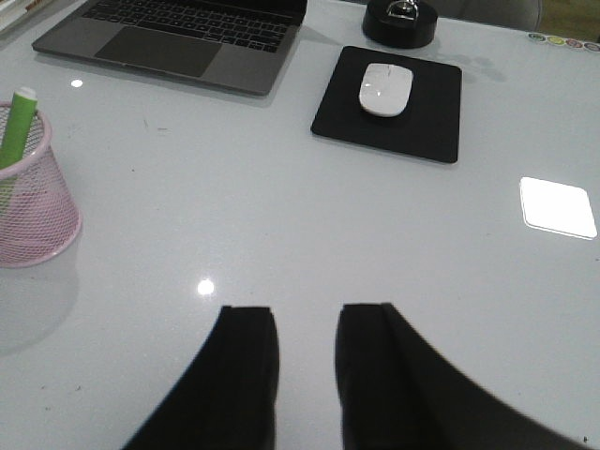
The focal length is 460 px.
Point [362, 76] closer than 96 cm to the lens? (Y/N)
Y
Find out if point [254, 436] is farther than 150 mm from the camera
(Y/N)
N
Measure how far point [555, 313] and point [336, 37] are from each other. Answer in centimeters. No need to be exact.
About 47 cm apart.
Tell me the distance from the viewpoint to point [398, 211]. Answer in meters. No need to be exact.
0.44 m or so.
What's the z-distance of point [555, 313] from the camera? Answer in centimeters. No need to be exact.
The camera is 38 cm from point [555, 313].
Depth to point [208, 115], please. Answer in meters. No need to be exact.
Depth: 0.52 m.
